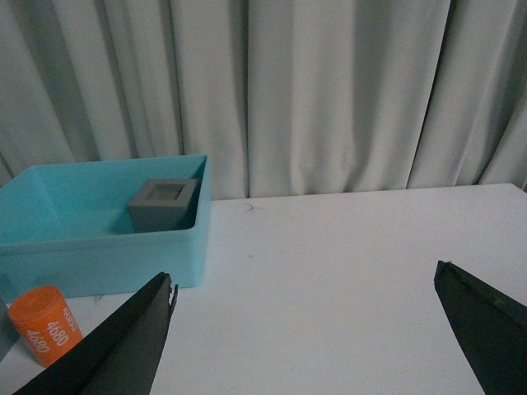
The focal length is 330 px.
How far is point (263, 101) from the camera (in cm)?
54.0
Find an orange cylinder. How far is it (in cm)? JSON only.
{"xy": [41, 314], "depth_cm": 32.0}
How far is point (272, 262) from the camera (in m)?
0.502
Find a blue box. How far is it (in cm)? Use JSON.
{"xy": [77, 225], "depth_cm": 59.3}
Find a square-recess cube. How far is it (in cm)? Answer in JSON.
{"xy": [160, 207], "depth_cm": 48.0}
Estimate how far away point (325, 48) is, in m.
0.520
